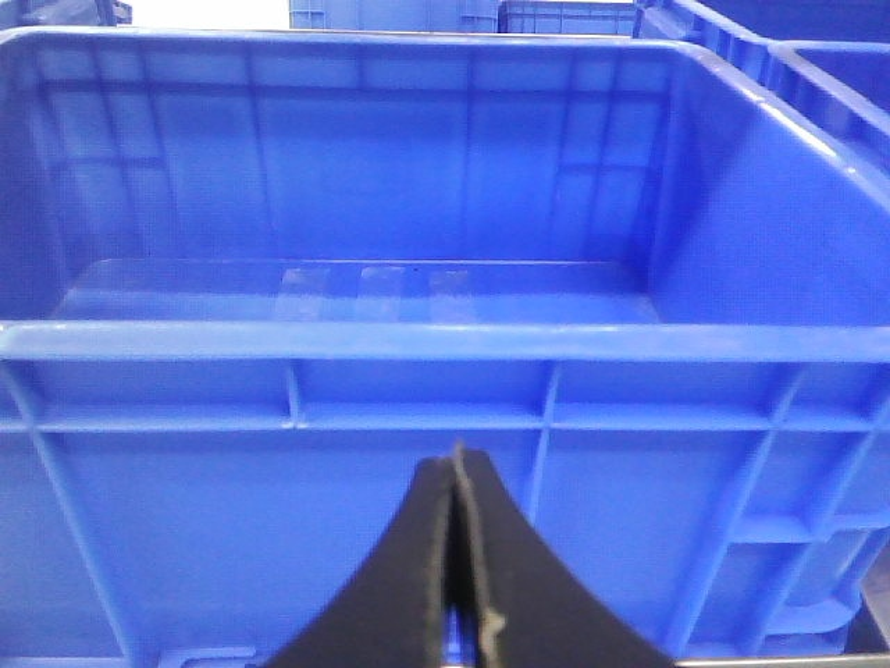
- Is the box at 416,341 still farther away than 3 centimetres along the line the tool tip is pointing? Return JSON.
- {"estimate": true}
